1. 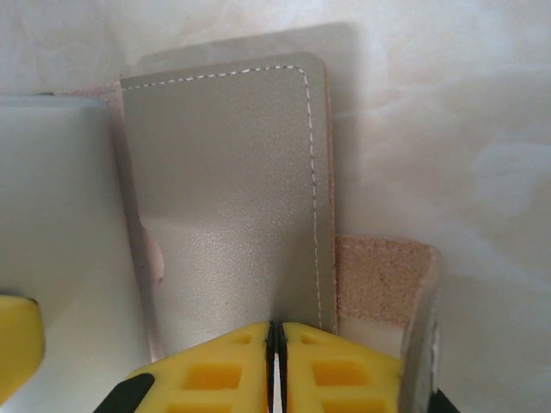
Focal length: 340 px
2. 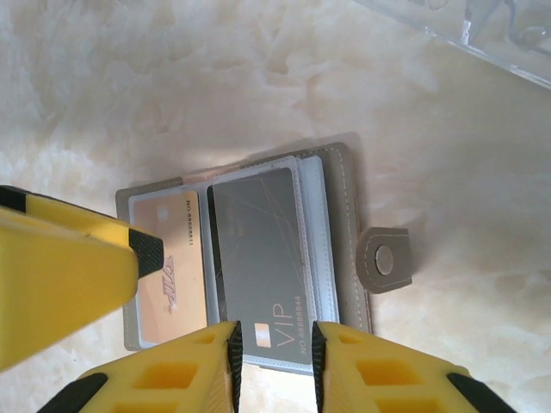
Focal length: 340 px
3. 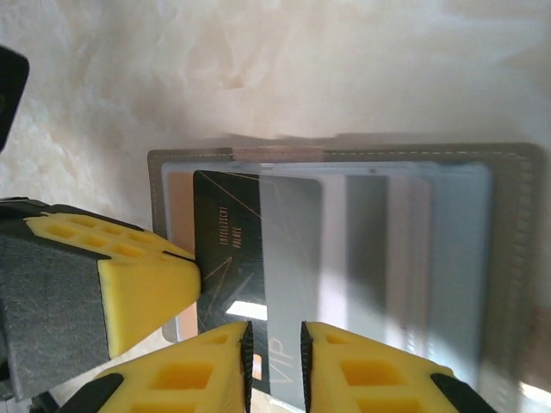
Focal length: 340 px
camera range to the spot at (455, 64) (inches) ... 3
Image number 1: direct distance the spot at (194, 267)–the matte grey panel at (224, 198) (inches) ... 1
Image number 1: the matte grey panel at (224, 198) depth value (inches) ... 3
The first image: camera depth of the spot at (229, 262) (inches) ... 4
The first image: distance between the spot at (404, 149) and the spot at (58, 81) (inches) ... 4
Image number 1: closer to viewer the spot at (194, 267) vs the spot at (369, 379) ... spot at (369, 379)
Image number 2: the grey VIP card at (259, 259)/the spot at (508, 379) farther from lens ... grey VIP card at (259, 259)
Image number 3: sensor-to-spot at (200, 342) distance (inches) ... 3
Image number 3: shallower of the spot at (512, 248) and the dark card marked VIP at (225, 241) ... spot at (512, 248)
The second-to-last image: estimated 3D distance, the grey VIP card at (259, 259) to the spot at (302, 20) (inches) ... 5
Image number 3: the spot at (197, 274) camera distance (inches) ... 5
